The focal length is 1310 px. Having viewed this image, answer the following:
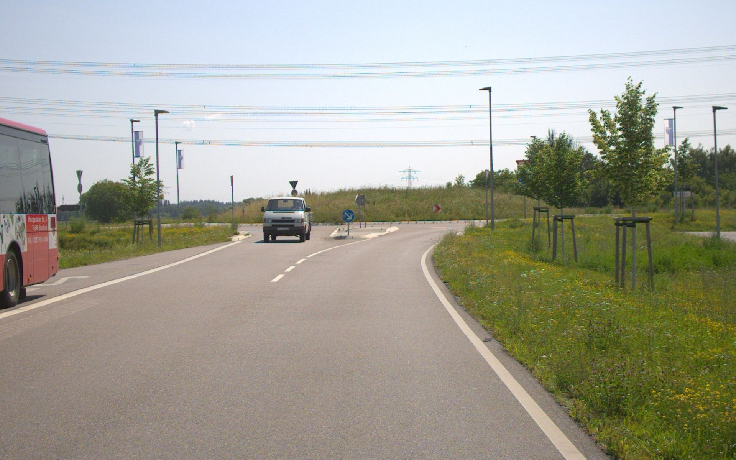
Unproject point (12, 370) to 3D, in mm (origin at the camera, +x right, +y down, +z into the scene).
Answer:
(-3250, 1330, 12106)

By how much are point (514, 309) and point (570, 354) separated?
17.0 ft

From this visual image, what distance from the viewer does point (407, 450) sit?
318 inches

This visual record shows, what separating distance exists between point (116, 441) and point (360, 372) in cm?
376

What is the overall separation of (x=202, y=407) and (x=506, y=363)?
381 cm

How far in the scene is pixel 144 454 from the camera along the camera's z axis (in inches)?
315

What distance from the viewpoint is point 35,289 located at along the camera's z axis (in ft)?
69.7

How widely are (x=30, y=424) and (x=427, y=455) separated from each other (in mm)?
2934

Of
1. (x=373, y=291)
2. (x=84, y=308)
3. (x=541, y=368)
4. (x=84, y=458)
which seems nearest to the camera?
(x=84, y=458)

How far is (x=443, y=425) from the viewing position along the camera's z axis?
9.06 meters

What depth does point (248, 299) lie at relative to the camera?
69.0 feet

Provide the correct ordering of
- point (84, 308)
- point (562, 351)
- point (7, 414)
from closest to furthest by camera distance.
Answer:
point (7, 414) < point (562, 351) < point (84, 308)

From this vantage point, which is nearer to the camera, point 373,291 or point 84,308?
point 84,308

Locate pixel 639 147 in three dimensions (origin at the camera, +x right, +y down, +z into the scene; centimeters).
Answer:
(548, -155, 2628)

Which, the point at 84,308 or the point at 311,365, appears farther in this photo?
the point at 84,308

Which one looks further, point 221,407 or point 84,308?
point 84,308

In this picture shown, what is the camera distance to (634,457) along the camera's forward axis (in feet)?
25.7

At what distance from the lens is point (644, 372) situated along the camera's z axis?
1146 cm

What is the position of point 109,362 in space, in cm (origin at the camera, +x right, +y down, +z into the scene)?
(-246, 131, 1262)

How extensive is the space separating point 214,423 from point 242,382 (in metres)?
2.00

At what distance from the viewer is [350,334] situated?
15450 millimetres

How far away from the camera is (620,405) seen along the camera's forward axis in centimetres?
968

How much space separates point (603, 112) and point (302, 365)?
15350 millimetres
